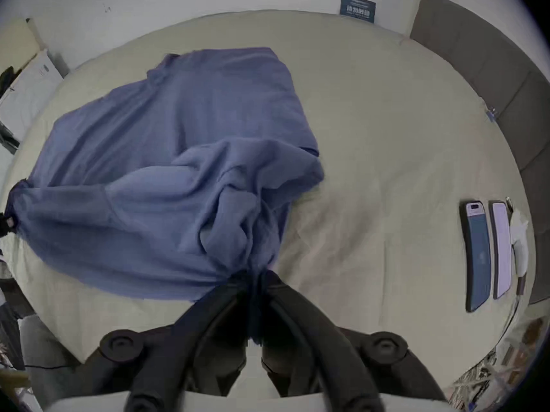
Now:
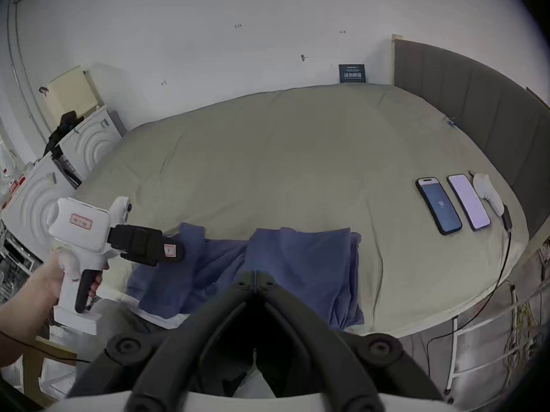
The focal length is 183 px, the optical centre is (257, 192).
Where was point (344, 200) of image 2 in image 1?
[339, 238]
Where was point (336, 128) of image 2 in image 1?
[334, 63]
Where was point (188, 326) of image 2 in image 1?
on the gripper
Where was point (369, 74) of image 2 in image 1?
[379, 16]
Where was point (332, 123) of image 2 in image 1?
[328, 55]
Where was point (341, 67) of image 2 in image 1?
out of view
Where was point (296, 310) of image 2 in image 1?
on the gripper
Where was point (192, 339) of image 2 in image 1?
on the gripper
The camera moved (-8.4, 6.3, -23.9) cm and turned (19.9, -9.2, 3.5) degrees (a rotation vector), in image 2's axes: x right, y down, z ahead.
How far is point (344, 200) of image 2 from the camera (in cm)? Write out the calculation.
Same point in image 1: (339, 238)
Lens distortion: too large to triangulate
Depth ≈ 34.9 cm
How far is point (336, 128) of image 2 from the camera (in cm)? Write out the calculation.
Same point in image 1: (334, 63)
Lens distortion: too large to triangulate
Depth ≈ 53.9 cm
